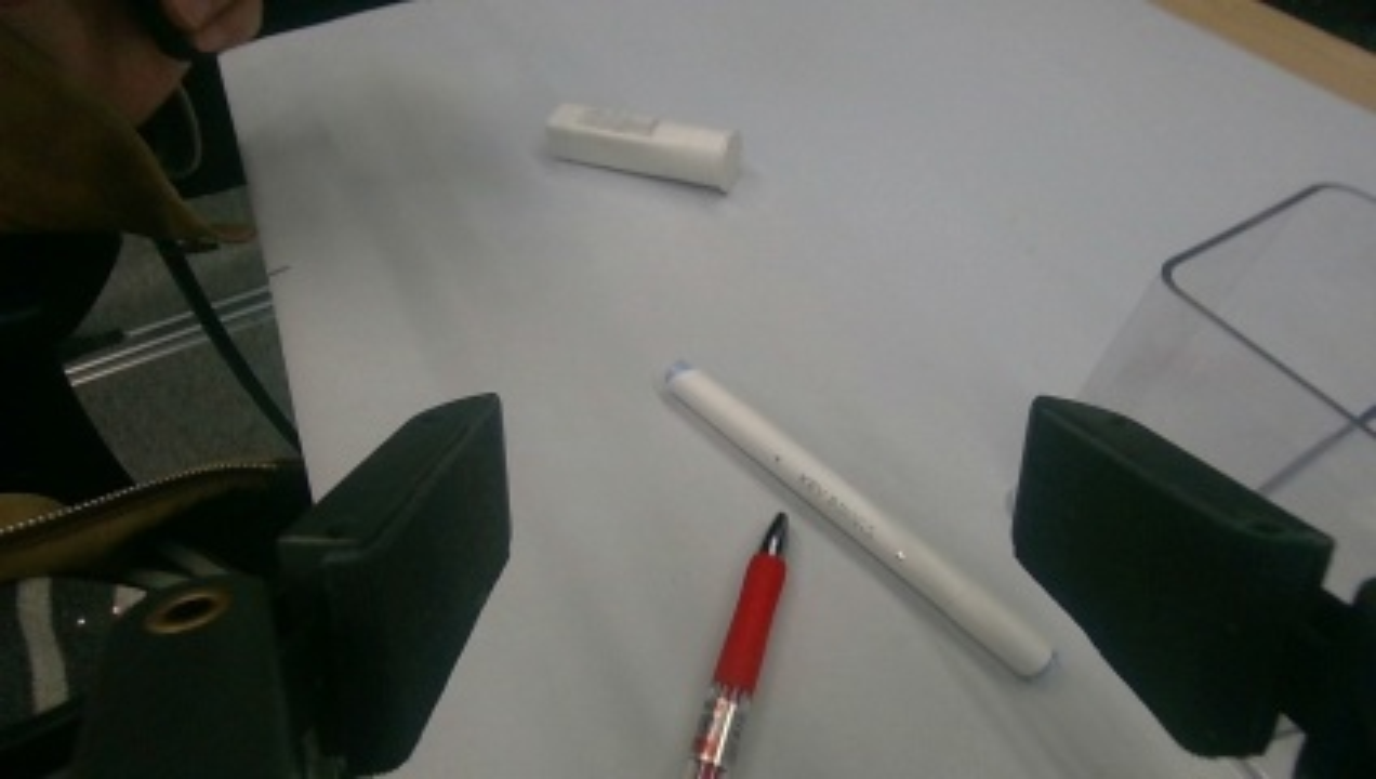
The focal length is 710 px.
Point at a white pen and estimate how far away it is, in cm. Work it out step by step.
Location: (968, 605)
Edges: (675, 367), (1045, 668)
Size in pixels = √((1045 - 675)² + (668 - 367)²) = 477 px
Real size ≈ 14.1 cm
Depth = focal length × real size / size in pixels = 710 × 14.1 / 477 = 21.0 cm
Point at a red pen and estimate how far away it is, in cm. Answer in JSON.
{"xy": [748, 637], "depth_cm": 19.2}
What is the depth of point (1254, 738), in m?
0.07
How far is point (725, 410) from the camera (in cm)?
23.5
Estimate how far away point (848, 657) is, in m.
0.20
